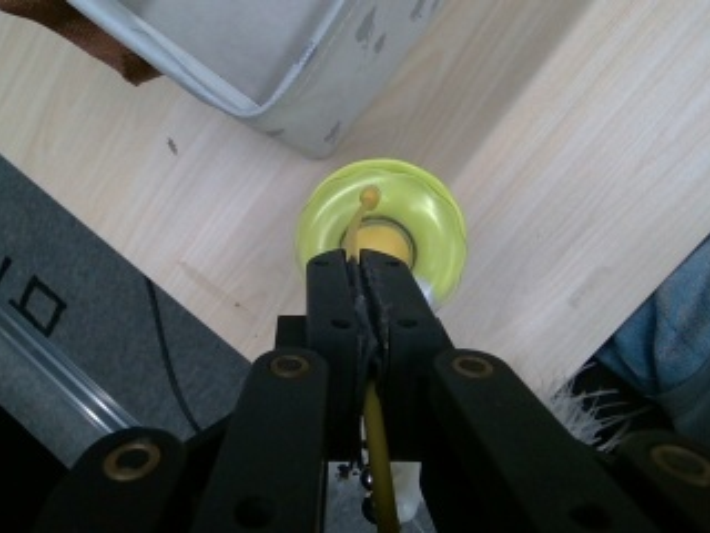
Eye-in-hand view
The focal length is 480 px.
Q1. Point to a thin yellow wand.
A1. 373,429

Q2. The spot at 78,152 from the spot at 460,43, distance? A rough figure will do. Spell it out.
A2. fourteen inches

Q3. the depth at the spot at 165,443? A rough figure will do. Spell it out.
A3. two inches

